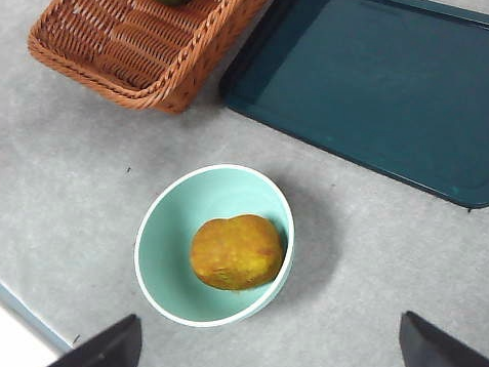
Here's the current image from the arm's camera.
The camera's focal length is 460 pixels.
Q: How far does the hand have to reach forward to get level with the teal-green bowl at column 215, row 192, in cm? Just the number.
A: 24.3
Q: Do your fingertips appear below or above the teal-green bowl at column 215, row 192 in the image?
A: Below
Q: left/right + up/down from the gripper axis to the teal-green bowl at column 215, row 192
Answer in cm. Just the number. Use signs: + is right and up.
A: [-4.4, -4.1]
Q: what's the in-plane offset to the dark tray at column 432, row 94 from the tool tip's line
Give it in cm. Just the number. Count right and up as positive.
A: [13.2, 2.8]
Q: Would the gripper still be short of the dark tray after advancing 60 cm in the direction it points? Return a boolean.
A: False
